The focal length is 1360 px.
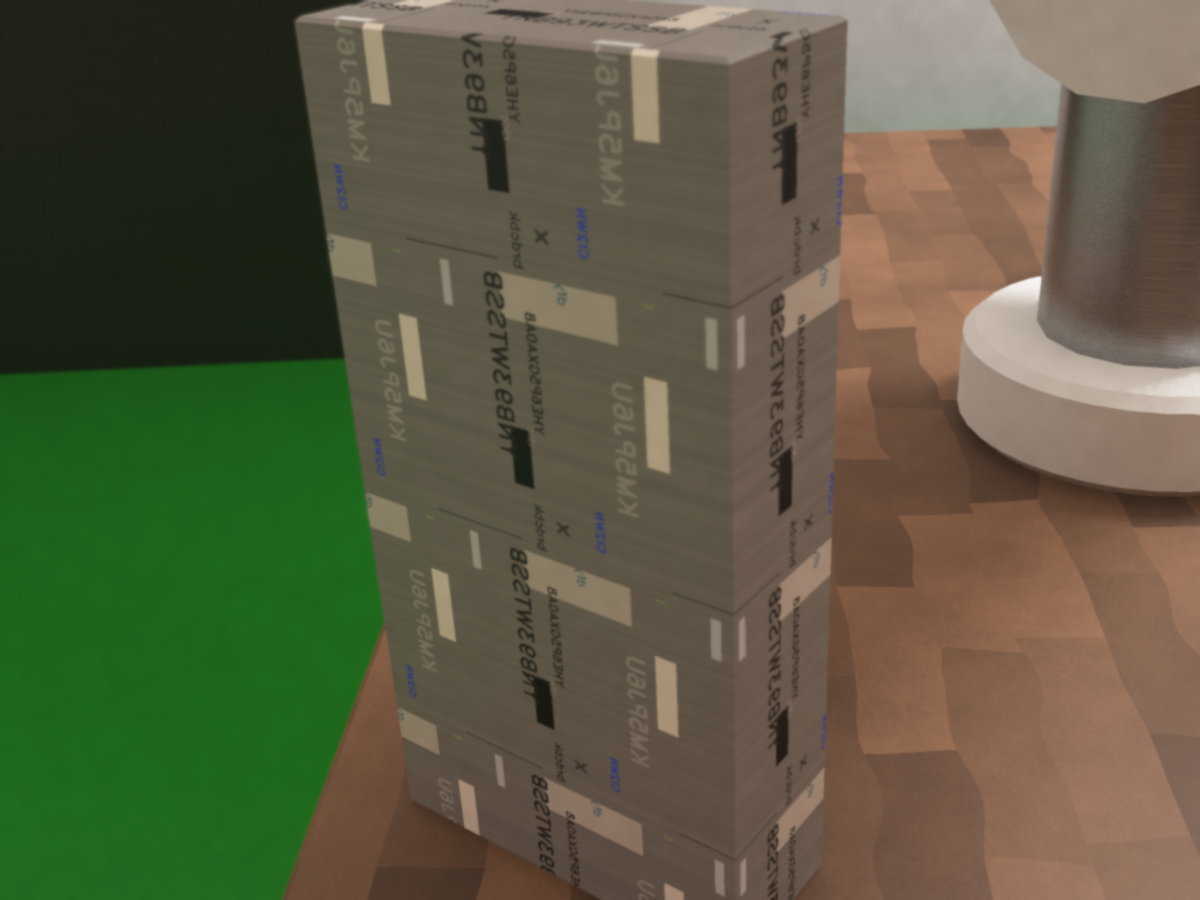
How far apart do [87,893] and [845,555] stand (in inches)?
57.42

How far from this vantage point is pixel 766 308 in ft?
0.714

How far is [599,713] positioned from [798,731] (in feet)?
0.130

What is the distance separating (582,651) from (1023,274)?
0.414 m

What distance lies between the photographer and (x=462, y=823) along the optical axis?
315mm

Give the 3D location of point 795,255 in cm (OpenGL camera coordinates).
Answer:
(3.2, 3.2, -22.1)

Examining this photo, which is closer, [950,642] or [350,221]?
[350,221]

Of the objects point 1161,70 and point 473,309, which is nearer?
point 473,309

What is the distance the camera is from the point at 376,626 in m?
2.067

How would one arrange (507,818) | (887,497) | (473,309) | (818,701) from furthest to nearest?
(887,497) → (507,818) → (818,701) → (473,309)

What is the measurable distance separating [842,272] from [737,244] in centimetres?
43.2

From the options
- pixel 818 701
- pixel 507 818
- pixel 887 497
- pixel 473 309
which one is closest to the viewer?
pixel 473 309

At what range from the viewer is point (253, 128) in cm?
275.8

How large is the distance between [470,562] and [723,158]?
0.108 meters

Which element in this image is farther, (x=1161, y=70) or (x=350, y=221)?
(x=1161, y=70)

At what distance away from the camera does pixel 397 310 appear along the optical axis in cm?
25.6

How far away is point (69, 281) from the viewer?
2909mm

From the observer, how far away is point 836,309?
0.781 ft

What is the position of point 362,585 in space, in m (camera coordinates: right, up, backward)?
(-0.378, -0.216, -2.171)

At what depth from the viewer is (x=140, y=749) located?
6.026ft

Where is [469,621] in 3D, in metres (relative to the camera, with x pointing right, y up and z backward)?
(-0.027, -0.035, -0.282)

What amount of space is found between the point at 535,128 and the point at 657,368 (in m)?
0.043

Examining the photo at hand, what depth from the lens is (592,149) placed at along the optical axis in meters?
0.213
